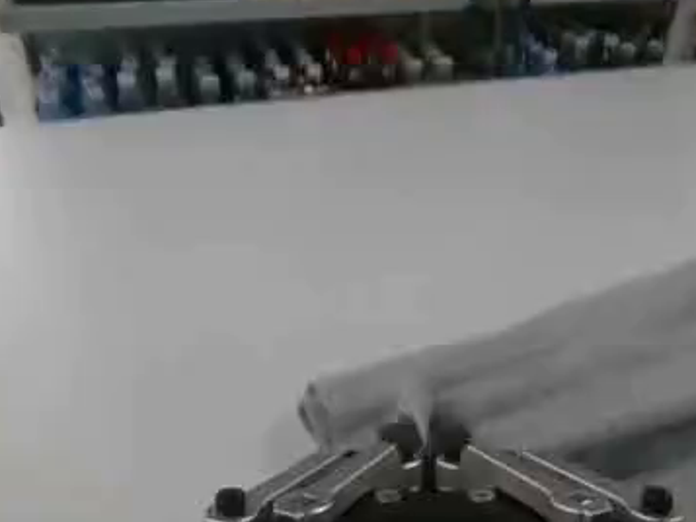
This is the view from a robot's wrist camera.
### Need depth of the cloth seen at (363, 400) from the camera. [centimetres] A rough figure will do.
~25 centimetres

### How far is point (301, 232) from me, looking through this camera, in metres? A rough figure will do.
~0.39 metres

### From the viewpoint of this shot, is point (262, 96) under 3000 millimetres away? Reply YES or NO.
YES

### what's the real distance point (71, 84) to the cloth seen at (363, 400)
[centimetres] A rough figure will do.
~125 centimetres

